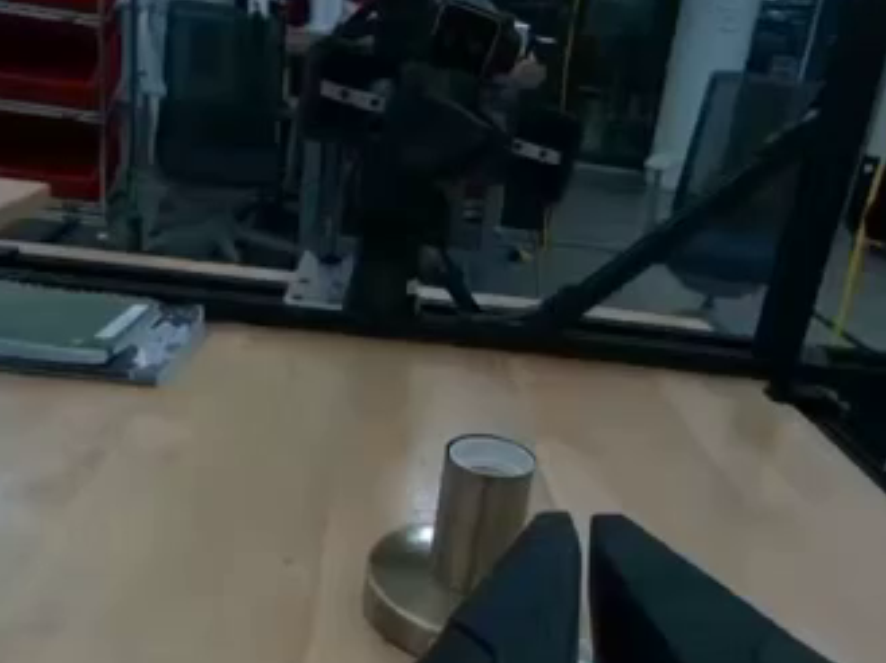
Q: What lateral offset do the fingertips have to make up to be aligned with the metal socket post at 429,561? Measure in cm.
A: Close to 4.4 centimetres to the left.
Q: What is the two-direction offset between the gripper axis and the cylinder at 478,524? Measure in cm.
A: Shift 2.1 centimetres to the left and 12.1 centimetres down.
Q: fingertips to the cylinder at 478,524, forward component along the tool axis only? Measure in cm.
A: Roughly 23.3 centimetres ahead of the tips.
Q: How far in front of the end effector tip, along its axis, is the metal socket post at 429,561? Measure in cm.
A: Approximately 26.0 centimetres.
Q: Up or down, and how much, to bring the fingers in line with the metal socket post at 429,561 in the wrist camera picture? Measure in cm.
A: I'd say 15.5 centimetres down.
